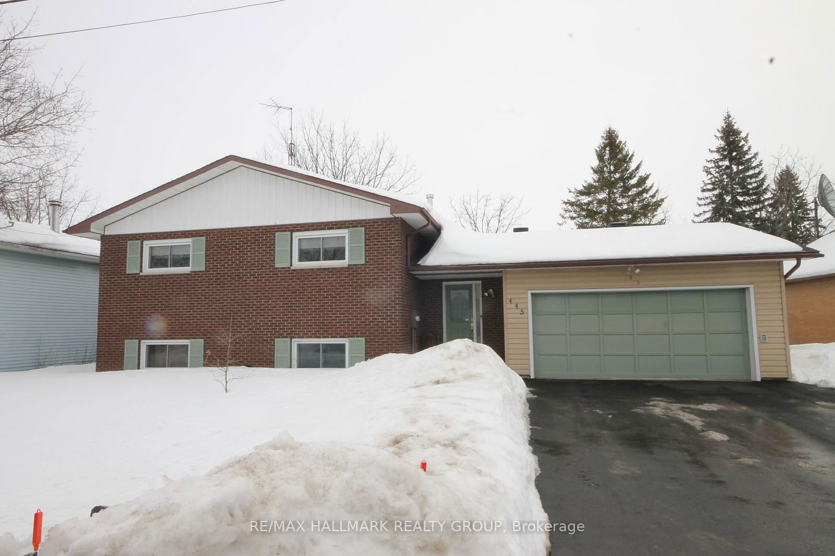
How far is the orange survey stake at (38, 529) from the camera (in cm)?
229.1
